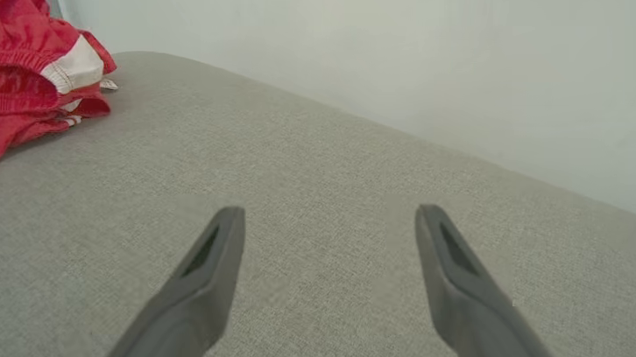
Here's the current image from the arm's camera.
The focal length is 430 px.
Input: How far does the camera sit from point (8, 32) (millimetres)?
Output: 340 millimetres
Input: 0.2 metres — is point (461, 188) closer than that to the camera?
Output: nope
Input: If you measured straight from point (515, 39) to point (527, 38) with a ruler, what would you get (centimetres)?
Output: 1.3 centimetres
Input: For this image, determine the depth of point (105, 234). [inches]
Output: 10.9 inches
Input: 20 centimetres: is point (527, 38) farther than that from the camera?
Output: yep
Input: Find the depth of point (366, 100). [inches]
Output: 23.7 inches
